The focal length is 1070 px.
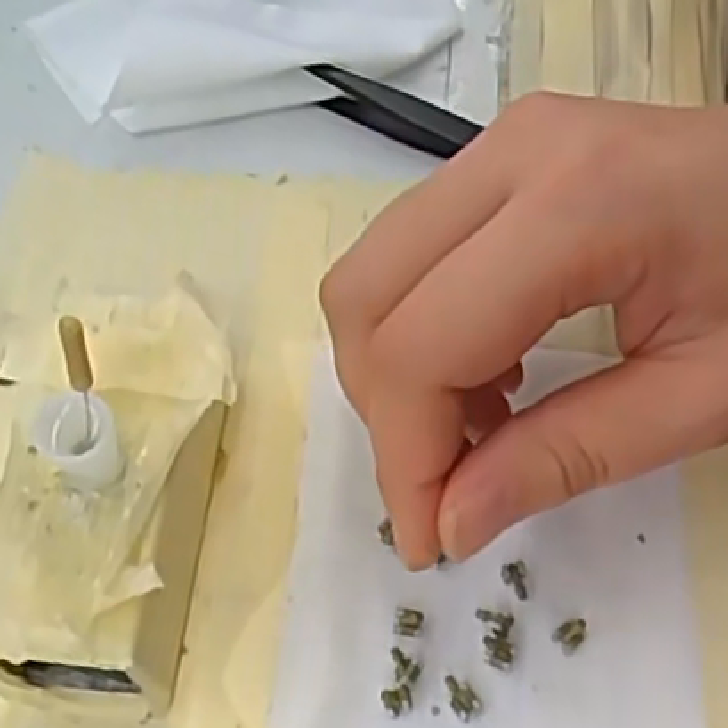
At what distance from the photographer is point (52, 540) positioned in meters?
0.207

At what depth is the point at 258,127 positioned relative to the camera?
299mm

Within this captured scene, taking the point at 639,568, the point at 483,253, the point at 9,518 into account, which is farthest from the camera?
the point at 639,568

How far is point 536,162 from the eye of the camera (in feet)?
0.596

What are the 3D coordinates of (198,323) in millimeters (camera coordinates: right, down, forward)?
(-34, -9, 227)

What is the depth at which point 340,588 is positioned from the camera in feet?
0.759

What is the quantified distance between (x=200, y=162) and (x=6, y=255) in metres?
0.056

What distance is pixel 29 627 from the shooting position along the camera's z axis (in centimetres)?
19.2

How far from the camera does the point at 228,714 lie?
8.64 inches

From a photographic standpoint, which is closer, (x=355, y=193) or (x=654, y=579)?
(x=654, y=579)

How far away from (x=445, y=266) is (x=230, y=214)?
115 mm

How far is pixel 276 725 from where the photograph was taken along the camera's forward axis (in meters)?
0.218

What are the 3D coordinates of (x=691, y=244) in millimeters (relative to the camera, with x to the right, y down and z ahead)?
(55, -20, 176)

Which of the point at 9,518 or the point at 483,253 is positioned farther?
the point at 9,518

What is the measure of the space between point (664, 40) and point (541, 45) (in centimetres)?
3.6

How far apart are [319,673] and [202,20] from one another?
0.578 ft

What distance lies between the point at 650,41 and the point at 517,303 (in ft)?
0.539

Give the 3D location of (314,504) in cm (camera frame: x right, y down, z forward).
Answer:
(-1.1, 3.2, 24.1)

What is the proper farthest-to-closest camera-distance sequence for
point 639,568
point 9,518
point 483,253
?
1. point 639,568
2. point 9,518
3. point 483,253

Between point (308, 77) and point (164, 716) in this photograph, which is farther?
point (308, 77)

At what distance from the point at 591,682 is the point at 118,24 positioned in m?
0.219

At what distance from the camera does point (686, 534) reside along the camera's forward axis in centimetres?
23.1

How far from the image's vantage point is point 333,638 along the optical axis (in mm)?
226
